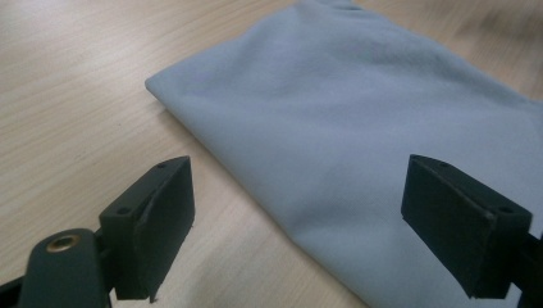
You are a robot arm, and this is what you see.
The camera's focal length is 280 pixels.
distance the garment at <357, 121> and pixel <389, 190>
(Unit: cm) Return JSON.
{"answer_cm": 5.0}
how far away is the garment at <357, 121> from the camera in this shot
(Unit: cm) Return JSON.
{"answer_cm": 17.5}
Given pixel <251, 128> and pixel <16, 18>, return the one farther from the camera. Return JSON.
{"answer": "pixel <16, 18>"}
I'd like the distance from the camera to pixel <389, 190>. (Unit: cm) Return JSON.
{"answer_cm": 14.6}
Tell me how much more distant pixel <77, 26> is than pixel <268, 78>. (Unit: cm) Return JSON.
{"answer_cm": 3.9}
